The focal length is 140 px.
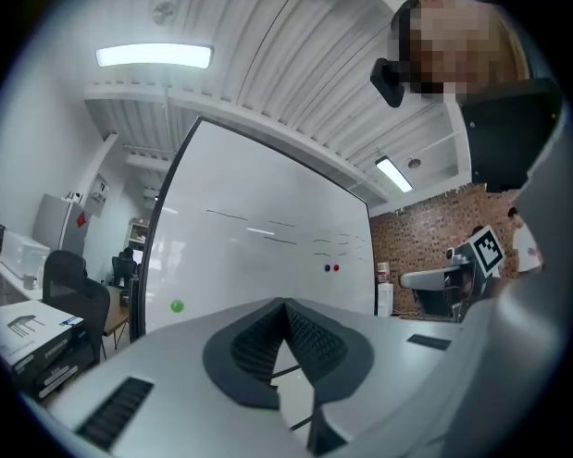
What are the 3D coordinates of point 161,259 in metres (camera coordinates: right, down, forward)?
(-0.318, 0.079, 0.281)

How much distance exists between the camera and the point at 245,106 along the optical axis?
140.0cm

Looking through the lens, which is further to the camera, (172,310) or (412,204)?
(412,204)

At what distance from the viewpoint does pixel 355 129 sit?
165.8cm

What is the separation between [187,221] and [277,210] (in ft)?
1.019

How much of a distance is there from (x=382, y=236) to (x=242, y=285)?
3.800m

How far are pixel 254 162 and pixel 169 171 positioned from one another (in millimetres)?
306

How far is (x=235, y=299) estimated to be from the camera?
1.213 feet

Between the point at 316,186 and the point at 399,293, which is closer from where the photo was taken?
the point at 316,186

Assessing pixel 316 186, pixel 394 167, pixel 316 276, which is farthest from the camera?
pixel 394 167

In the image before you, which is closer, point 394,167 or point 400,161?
point 394,167

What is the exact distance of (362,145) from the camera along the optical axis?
193.6 cm

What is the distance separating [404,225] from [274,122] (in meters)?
3.461

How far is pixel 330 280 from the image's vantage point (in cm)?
62.7

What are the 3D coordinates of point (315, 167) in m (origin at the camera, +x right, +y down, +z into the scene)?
(0.565, -1.200, 2.584)

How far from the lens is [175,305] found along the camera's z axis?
0.273 meters

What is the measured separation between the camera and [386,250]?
3.032 metres

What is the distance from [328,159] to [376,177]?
1.404 m

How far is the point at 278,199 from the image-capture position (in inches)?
21.51

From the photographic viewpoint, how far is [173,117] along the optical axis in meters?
1.319

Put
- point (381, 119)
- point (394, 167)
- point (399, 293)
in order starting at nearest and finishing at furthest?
point (381, 119) < point (394, 167) < point (399, 293)

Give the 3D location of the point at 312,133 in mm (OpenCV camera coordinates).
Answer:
(389, -1418, 1823)

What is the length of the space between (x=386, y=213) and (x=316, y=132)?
2.762 m
